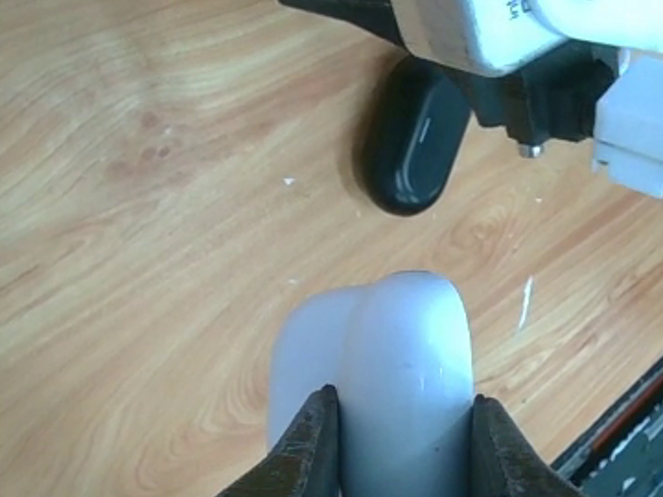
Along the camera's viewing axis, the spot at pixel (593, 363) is 45.7 centimetres out.
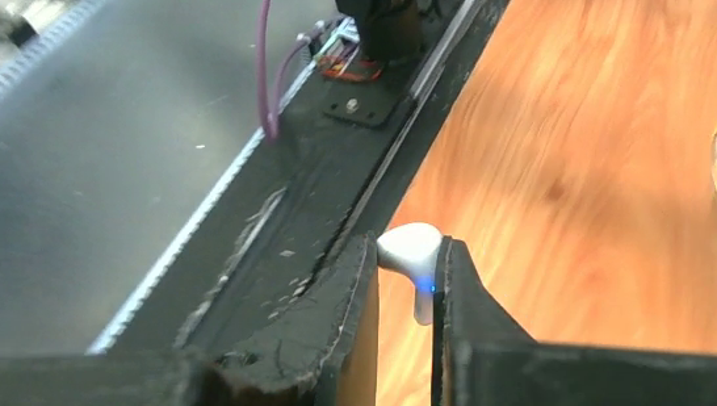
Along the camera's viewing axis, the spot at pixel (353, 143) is 51.3 centimetres out.
